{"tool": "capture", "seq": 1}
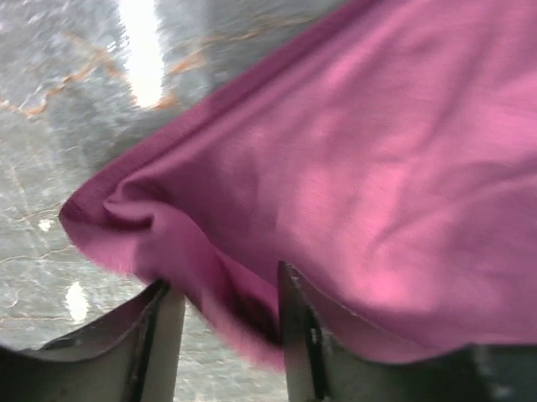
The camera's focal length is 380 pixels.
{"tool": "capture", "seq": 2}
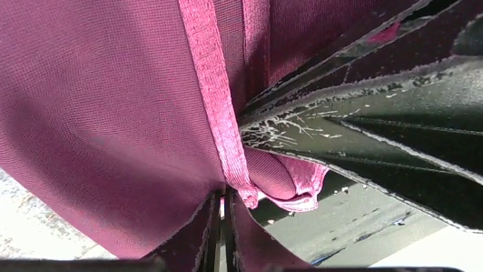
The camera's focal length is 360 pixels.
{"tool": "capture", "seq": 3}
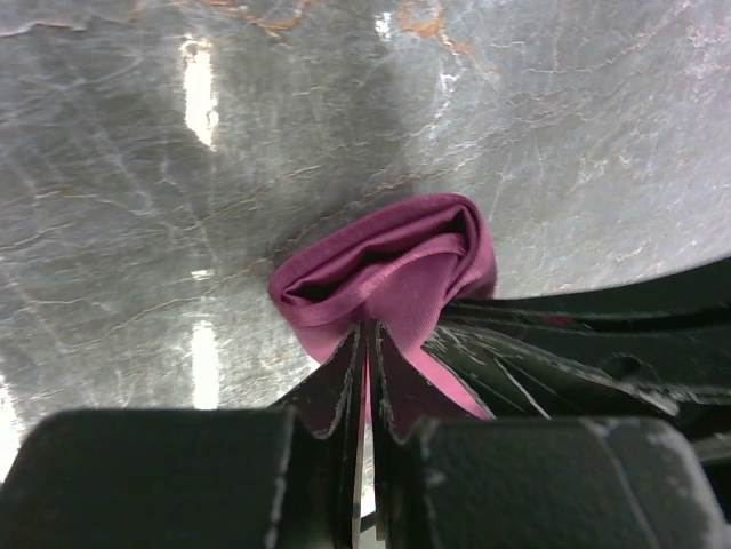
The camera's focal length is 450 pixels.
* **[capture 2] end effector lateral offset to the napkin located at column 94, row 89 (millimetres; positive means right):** -38
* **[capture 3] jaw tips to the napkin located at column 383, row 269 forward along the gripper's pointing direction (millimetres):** 13
